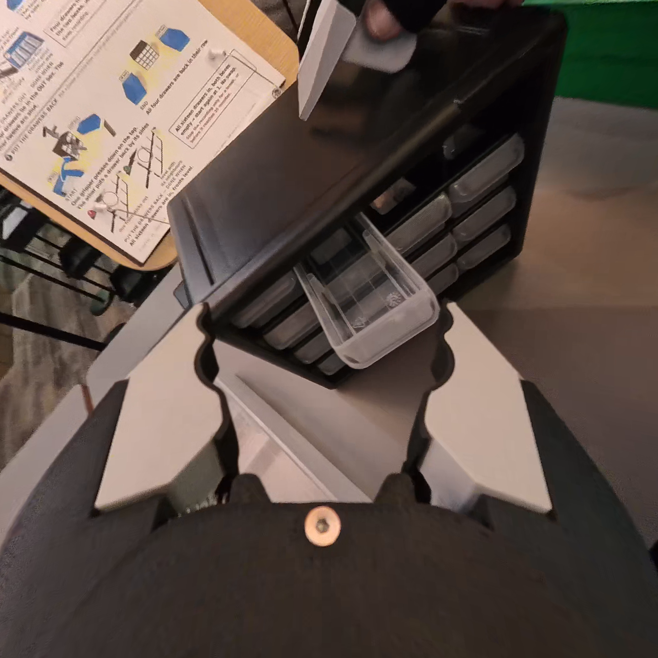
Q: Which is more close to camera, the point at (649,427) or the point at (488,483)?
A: the point at (488,483)
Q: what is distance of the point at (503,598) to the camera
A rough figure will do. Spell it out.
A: four centimetres
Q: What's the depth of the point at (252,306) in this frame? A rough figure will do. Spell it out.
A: nineteen centimetres
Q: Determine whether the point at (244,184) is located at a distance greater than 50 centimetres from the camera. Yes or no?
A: no
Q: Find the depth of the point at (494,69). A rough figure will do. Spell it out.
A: fifteen centimetres
